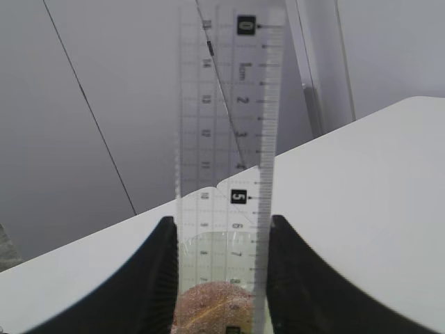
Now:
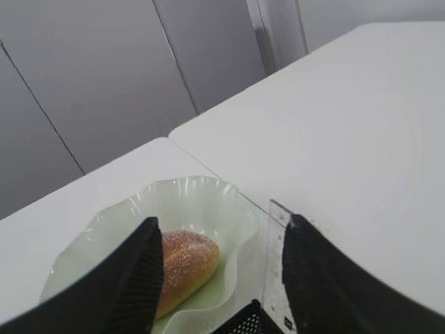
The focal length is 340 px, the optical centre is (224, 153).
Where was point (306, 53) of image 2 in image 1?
[354, 115]
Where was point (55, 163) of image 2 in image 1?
[109, 197]
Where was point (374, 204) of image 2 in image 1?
[412, 281]
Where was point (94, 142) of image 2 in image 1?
[146, 181]
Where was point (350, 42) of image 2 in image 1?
[398, 111]
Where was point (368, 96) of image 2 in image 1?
[412, 169]
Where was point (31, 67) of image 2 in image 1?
[103, 111]
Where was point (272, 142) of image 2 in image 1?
[315, 205]
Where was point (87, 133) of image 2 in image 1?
[141, 172]
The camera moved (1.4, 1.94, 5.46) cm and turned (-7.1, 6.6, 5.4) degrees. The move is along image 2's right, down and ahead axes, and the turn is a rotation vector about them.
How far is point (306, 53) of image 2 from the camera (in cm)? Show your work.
In image 1: (354, 115)
Lens distortion: small
Corrected for the turn = (354, 115) rotated by (7.1, -6.6, -5.4) degrees = (307, 63)
Parallax in y = 63 − 53 = 10 px
Pixels from centre = 63 − 153 = -90 px
Depth = (focal length × move down − pixels from centre × move ahead) ÷ parallax = (340 × 1.94 − (-90) × 5.46) ÷ 10 = (659.6 − (-491.4)) ÷ 10 = 1151 ÷ 10 = 115.1 cm
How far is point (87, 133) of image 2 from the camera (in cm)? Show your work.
In image 1: (141, 172)
Lens distortion: small
Corrected for the turn = (141, 172) rotated by (7.1, -6.6, -5.4) degrees = (98, 140)
Parallax in x = 98 − 87 = 11 px
Pixels from centre = 98 − 224 = -126 px
Depth = (focal length × move right − pixels from centre × move ahead) ÷ parallax = (340 × 1.4 − (-126) × 5.46) ÷ 11 = (476 − (-687.96)) ÷ 11 = 1163.96 ÷ 11 = 105.8 cm
